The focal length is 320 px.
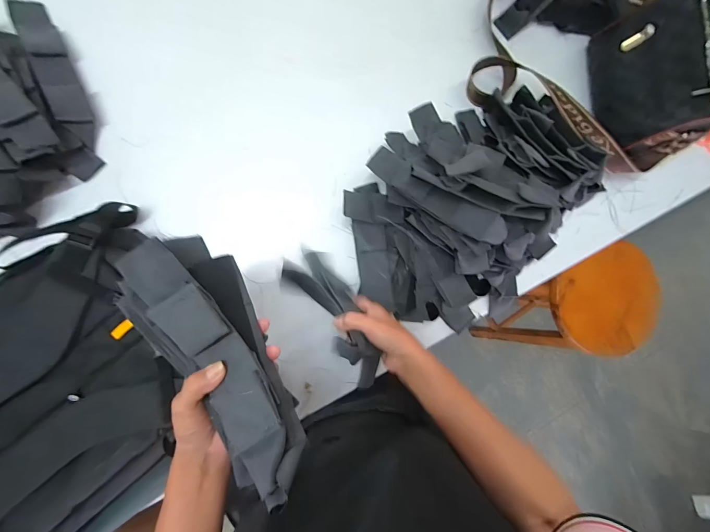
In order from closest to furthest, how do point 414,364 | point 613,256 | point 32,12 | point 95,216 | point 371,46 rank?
point 414,364 → point 95,216 → point 32,12 → point 371,46 → point 613,256

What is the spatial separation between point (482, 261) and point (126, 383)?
1.692 ft

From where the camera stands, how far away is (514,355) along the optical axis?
52.49 inches

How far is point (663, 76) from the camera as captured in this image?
486mm

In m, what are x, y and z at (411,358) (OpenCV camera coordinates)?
(0.064, 0.104, 0.357)

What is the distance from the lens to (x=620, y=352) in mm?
757

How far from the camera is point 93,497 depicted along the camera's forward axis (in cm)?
40.1

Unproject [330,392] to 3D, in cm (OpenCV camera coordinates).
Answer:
(-3.9, 20.2, 50.7)

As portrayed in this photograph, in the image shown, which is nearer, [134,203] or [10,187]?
[10,187]

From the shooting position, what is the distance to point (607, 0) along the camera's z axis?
58.4cm

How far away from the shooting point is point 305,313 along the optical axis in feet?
1.73

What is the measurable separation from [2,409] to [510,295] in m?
0.73

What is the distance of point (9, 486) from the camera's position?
391mm

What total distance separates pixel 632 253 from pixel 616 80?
409mm

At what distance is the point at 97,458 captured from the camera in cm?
40.5

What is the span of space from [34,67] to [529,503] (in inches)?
31.37

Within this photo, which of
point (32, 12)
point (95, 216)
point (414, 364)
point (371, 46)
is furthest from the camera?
point (371, 46)

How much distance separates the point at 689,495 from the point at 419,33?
2262 millimetres

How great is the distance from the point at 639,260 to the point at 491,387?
2.657ft

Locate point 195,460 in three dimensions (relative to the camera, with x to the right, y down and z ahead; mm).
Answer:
(-147, 179, 292)

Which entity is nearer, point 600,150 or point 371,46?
point 600,150

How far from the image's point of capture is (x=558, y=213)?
0.48 meters
